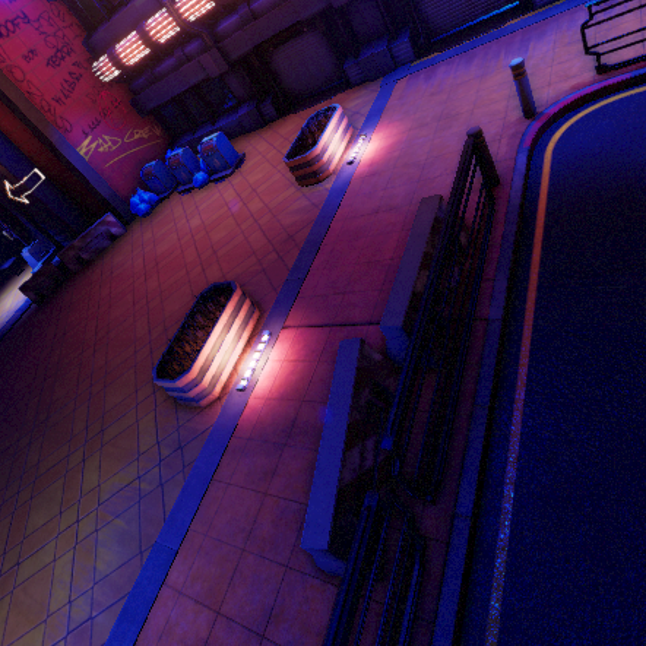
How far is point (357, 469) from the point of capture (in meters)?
5.17

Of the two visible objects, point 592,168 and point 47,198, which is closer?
point 592,168

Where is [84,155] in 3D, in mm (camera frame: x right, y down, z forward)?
(-8569, -5997, 15539)

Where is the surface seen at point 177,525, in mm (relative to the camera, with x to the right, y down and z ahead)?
(-2087, 2841, 6603)

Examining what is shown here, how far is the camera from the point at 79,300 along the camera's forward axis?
14.4 metres

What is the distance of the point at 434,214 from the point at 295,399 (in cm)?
338

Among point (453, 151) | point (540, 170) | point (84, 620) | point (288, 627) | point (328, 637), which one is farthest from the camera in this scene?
point (453, 151)

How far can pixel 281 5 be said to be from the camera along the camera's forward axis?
12742 mm

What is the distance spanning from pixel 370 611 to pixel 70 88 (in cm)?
1782

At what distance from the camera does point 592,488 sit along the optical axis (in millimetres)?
4817

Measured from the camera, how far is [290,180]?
12.2 meters

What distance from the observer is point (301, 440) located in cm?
654

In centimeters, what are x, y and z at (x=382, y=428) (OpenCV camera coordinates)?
(65, 122, 565)

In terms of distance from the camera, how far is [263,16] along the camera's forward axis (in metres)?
13.1

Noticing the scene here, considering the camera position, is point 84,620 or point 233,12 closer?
point 84,620

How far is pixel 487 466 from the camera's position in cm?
539

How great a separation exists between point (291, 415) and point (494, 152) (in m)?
5.86

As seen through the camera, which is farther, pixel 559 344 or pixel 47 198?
pixel 47 198

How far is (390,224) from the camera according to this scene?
8.71 m

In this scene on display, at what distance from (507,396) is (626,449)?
1206 mm

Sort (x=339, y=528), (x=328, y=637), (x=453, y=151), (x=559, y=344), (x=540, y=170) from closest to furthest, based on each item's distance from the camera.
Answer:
1. (x=328, y=637)
2. (x=339, y=528)
3. (x=559, y=344)
4. (x=540, y=170)
5. (x=453, y=151)

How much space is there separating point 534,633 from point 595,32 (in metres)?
10.3

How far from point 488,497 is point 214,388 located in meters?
4.47
